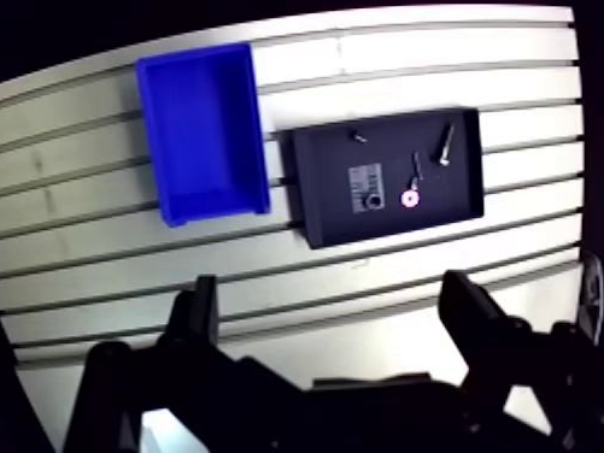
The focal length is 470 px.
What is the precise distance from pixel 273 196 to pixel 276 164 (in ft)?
0.12

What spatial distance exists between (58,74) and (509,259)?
59.0cm

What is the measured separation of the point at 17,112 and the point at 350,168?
1.224 ft

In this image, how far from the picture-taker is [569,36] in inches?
19.46

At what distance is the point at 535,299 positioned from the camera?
583mm

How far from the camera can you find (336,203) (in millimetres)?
503

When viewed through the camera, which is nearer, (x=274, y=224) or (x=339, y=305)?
(x=274, y=224)

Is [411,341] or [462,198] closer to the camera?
[462,198]

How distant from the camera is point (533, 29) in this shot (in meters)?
0.49

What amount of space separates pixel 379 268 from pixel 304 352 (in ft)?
0.45

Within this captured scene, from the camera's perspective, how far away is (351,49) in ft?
1.52

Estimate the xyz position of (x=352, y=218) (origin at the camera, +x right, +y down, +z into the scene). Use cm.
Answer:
(5.6, -0.9, 51.2)

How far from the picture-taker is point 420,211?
52.2cm

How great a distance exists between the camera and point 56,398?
0.52 meters

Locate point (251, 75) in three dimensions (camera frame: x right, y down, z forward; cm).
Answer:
(-4.3, -13.3, 39.1)

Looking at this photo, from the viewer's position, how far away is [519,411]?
0.64m

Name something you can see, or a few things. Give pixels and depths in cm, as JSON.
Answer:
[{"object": "empty blue bin", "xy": [201, 129], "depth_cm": 46.3}, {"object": "small screw", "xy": [357, 135], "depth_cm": 48.0}, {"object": "thinner bolt", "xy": [414, 184], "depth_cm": 50.7}, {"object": "thick bolt", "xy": [446, 142], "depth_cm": 49.5}, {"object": "black tray", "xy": [327, 199], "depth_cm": 50.0}]

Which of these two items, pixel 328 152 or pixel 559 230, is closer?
pixel 328 152
